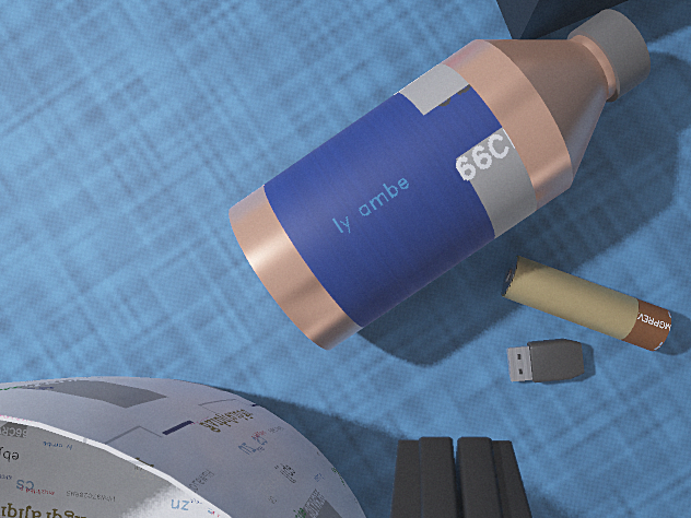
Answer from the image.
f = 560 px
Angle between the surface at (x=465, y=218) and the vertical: 52 degrees
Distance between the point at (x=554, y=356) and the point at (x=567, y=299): 2.6 centimeters
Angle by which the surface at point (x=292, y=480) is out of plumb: 8 degrees
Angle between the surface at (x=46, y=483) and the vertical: 90 degrees
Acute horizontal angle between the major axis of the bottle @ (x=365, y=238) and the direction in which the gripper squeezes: 34 degrees
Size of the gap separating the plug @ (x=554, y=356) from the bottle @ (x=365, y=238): 4.7 centimeters
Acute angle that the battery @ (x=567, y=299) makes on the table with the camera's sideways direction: 20 degrees
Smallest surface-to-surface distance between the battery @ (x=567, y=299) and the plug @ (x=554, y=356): 0.7 centimeters
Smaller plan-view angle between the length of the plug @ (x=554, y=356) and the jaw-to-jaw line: 6 degrees
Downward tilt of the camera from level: 83 degrees
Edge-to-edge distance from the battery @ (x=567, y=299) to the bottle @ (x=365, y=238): 1.6 centimeters
